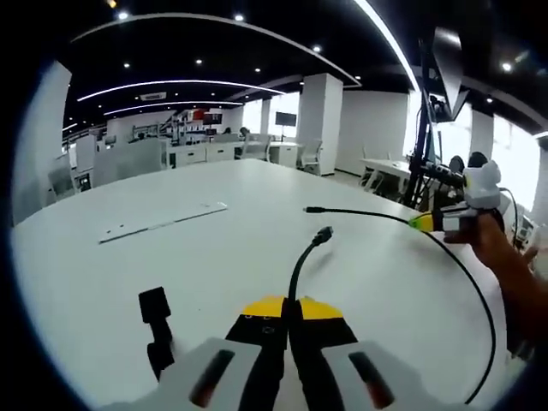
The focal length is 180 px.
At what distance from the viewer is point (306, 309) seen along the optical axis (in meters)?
0.09

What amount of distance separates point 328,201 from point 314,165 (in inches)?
132.76

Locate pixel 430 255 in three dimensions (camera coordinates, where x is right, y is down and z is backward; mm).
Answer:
(264, 82, -249)

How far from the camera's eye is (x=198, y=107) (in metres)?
5.66

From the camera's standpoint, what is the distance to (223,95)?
577.3cm

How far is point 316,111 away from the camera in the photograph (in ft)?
12.62

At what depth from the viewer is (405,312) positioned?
0.493 feet

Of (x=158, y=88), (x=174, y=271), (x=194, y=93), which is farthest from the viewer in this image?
(x=194, y=93)

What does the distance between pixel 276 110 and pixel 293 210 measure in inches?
266.06

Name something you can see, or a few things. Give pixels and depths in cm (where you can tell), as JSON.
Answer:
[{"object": "white desk", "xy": [214, 265], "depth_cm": 21.2}, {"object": "plug", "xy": [323, 234], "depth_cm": 22.7}, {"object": "flat white strip", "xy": [163, 220], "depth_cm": 30.0}, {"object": "short black strap", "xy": [156, 318], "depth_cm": 11.9}, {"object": "thin black charging cable", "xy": [490, 322]}]

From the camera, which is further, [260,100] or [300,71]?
[260,100]

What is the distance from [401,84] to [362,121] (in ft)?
5.41

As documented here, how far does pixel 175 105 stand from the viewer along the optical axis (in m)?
5.25

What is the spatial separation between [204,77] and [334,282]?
5987 mm

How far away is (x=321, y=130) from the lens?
12.756 feet

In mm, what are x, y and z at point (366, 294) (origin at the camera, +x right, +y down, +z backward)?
(93, 98, -183)

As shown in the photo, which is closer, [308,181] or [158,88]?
[308,181]

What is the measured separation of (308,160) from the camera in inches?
135.18
